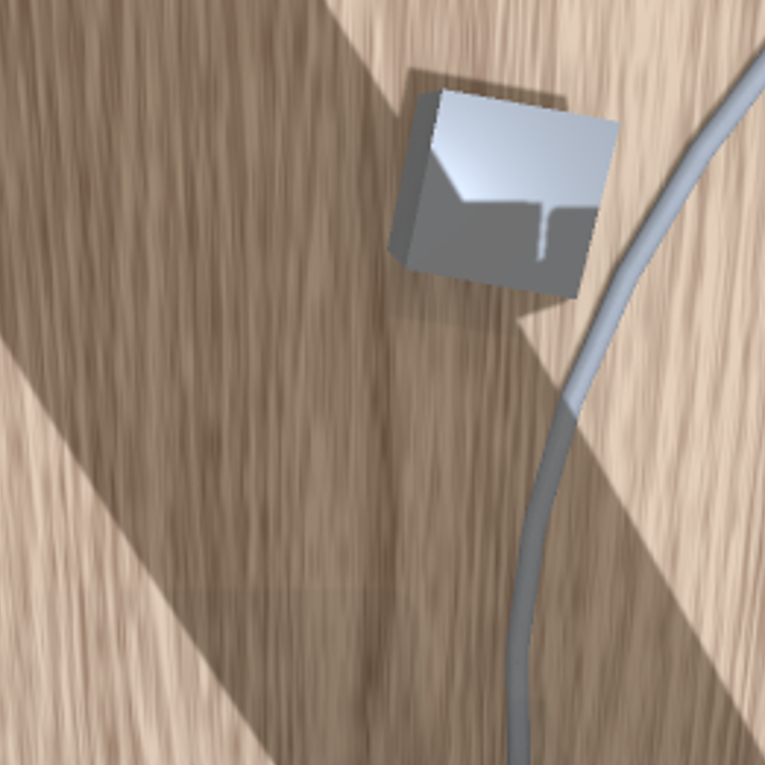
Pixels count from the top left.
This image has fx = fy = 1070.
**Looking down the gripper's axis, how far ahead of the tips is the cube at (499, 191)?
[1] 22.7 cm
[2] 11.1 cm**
2

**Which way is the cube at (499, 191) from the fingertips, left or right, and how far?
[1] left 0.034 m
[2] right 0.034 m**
2

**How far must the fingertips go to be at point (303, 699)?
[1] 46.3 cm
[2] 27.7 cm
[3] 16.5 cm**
3

